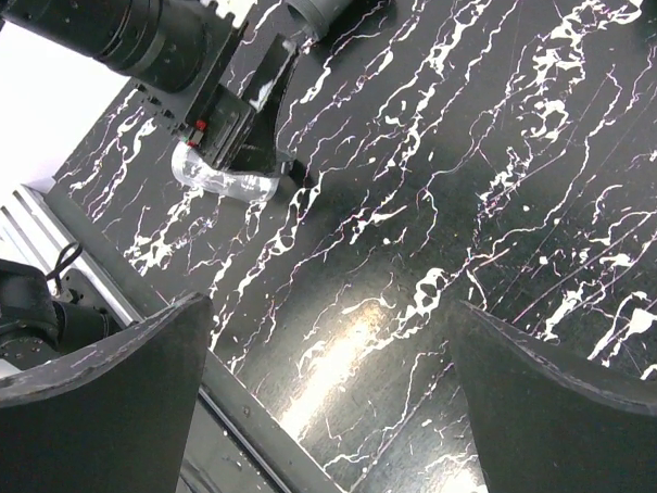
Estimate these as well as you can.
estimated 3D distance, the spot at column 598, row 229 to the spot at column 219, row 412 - 38.2 cm
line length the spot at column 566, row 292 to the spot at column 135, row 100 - 59.0 cm
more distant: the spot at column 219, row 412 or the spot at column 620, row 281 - the spot at column 219, row 412
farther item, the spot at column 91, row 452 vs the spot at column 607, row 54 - the spot at column 607, row 54
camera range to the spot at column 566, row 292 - 34.0 cm
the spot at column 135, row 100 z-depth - 60.5 cm
